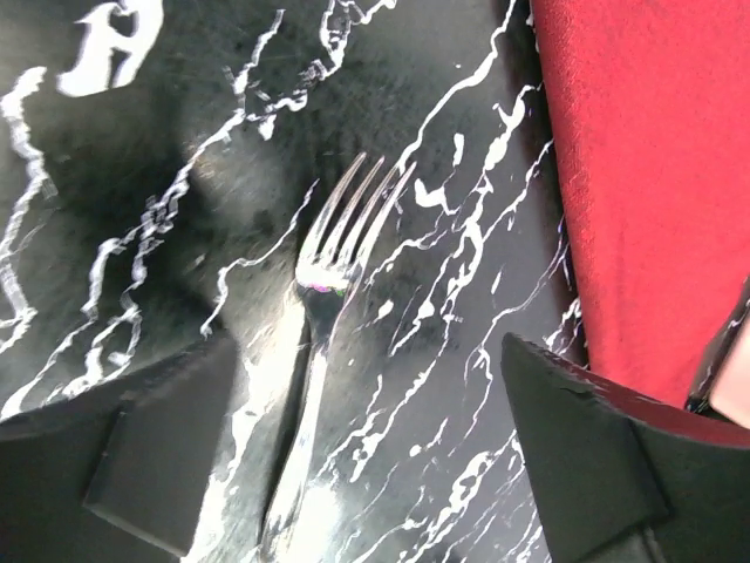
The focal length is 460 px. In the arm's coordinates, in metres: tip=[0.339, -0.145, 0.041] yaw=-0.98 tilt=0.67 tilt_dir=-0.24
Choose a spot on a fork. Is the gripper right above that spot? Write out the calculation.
Fork: at (332, 260)
Going straight down, the gripper lands at: (331, 307)
Error right in the image ~ 0.001 m
Error up in the image ~ 0.019 m
Image right, in the arm's axes = (cos(yaw), sin(yaw)) = (cos(-0.98), sin(-0.98)) = (0.557, -0.830)
Image up, in the arm's axes = (-sin(yaw), cos(yaw)) = (0.830, 0.557)
Move = error right * image right + error up * image up = 0.001 * (0.557, -0.830) + 0.019 * (0.830, 0.557) = (0.016, 0.010) m
New position = tip + move = (0.339, -0.145) + (0.016, 0.010) = (0.355, -0.135) m
Length of the move = sqrt(0.016**2 + 0.010**2) = 0.019 m
Lined up (within 0.02 m)? 0.019 < 0.02, so yes
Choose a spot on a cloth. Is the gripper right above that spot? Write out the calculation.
Cloth: at (647, 76)
Going straight down, the gripper lands at: (331, 307)
Error right in the image ~ 0.151 m
Error up in the image ~ 0.082 m
Image right, in the arm's axes = (cos(yaw), sin(yaw)) = (cos(-0.98), sin(-0.98)) = (0.557, -0.830)
Image up, in the arm's axes = (-sin(yaw), cos(yaw)) = (0.830, 0.557)
Move = error right * image right + error up * image up = 0.151 * (0.557, -0.830) + 0.082 * (0.830, 0.557) = (0.152, -0.080) m
New position = tip + move = (0.339, -0.145) + (0.152, -0.080) = (0.491, -0.225) m
Length of the move = sqrt(0.152**2 + (-0.080)**2) = 0.172 m
Lined up (within 0.02 m)? 0.172 >= 0.02, so no
